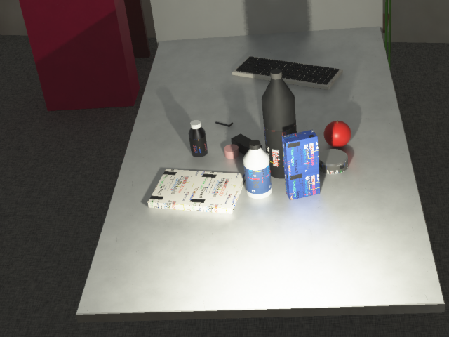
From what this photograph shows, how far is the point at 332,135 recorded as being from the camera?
89.40 inches

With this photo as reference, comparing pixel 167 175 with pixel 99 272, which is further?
pixel 167 175

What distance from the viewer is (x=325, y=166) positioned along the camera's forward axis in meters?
2.190

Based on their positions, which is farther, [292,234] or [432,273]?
[292,234]

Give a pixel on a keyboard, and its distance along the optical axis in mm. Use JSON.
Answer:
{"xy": [290, 72], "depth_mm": 2702}

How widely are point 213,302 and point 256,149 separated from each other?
1.475 ft

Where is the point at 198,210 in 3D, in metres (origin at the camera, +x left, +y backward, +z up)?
(0.070, -2.122, -0.112)

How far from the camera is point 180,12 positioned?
117.72 inches

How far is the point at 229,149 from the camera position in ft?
7.610

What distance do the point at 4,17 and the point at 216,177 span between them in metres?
3.382

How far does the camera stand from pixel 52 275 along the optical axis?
3.130 m

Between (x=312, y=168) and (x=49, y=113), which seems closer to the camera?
(x=312, y=168)

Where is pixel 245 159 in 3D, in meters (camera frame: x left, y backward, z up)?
(-0.055, -2.101, 0.025)

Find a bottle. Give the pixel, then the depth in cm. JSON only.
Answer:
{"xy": [257, 171], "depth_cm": 209.3}

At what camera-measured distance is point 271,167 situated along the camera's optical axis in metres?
2.205

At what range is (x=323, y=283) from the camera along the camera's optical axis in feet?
6.039

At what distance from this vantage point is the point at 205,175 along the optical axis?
222.9cm

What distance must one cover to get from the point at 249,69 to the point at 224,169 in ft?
1.921

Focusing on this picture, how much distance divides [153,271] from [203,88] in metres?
0.927
